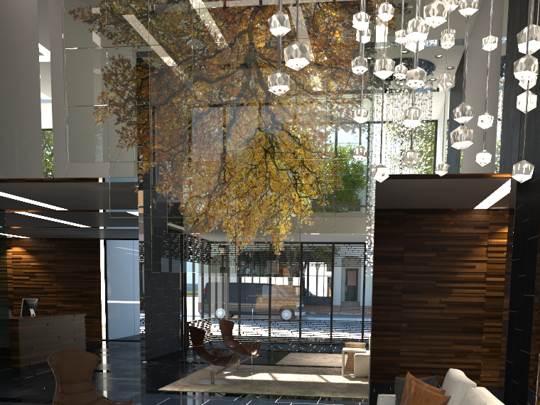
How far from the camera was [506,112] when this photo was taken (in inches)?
278

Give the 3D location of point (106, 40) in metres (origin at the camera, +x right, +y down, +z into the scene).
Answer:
(-1.65, -1.58, 6.93)

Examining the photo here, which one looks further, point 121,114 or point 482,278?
point 482,278

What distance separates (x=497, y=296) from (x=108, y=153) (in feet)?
20.5

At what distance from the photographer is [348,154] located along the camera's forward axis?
6359 mm

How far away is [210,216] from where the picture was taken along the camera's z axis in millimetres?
6509

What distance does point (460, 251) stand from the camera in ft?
32.0

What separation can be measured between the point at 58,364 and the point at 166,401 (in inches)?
87.6

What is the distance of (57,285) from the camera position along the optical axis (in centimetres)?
1704

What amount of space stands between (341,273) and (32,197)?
5.04 meters

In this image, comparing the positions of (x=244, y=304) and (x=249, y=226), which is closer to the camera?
(x=249, y=226)

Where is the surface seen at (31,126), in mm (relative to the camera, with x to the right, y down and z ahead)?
(-2880, -874, 7982)

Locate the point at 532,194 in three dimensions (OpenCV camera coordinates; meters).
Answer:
(2.58, -0.08, 6.19)

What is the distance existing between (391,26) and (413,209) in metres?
4.07

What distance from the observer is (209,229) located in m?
6.49

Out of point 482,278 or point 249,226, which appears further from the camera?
point 482,278

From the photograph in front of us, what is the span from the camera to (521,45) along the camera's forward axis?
118 centimetres

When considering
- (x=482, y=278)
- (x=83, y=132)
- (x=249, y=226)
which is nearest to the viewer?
(x=249, y=226)

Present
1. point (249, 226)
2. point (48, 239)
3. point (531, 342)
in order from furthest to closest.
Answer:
point (48, 239), point (249, 226), point (531, 342)

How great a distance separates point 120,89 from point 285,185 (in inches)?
78.2

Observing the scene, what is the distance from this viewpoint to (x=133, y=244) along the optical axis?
17.2m

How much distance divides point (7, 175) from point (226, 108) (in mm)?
3151

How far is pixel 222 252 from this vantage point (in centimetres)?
644
